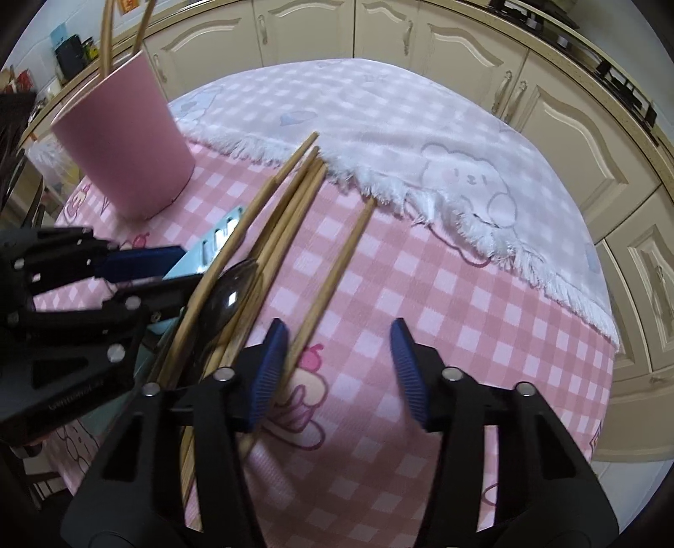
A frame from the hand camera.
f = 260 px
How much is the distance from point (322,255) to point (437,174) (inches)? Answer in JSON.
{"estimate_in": 3.8}

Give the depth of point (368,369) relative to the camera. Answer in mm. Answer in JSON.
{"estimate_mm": 118}

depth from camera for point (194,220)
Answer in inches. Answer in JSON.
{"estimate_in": 6.1}

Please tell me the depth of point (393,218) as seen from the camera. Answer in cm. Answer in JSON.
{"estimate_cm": 15.4}

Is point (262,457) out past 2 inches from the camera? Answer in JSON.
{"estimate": true}

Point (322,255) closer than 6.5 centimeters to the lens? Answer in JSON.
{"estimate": false}

